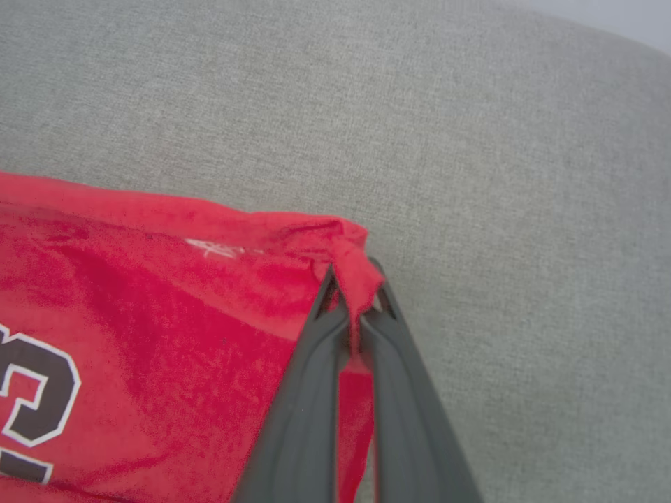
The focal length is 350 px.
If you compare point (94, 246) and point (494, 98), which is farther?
point (494, 98)

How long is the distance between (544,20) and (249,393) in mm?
338

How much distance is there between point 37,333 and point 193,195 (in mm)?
102

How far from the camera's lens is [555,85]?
0.229m

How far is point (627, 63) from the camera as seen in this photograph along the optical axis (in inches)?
9.64

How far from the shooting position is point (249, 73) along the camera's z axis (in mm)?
218

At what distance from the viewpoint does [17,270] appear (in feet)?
0.584

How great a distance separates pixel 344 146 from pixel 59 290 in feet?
0.557

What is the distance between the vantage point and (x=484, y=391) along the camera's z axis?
17.0 cm

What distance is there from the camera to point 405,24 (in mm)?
242

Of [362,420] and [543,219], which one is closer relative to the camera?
[362,420]

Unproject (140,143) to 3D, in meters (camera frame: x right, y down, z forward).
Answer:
(-0.113, -0.063, 0.199)

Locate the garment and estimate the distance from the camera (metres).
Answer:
(149, 293), 0.175 metres

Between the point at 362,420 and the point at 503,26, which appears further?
the point at 503,26

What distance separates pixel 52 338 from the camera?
0.169 metres

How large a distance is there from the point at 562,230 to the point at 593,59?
0.510 feet

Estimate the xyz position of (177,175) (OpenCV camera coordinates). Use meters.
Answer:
(-0.088, -0.043, 0.194)

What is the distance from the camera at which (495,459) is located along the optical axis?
163 millimetres
